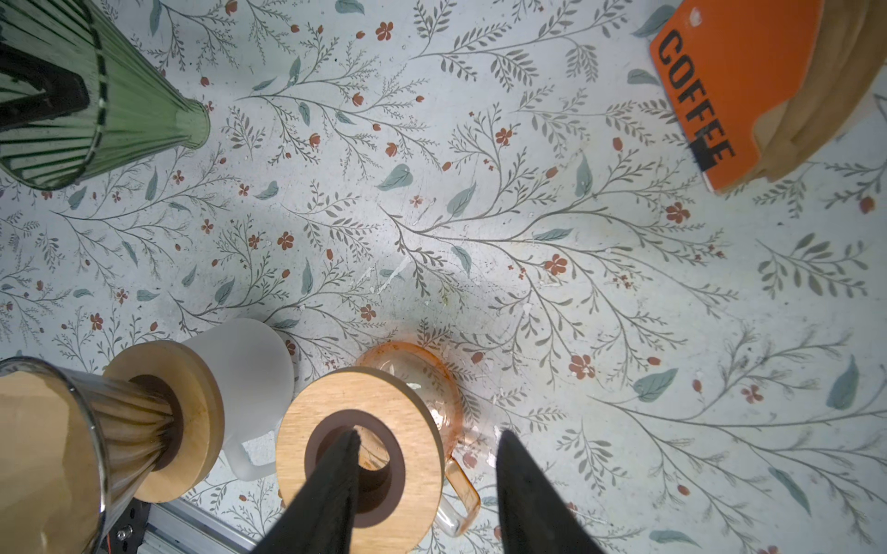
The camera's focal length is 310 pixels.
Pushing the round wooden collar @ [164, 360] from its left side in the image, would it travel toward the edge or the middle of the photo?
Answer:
The middle
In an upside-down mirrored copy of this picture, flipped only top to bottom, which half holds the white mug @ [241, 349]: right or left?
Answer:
Left
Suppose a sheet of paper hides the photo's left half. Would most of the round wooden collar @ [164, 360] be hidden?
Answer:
Yes
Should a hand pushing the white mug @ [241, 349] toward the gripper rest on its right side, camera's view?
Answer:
No
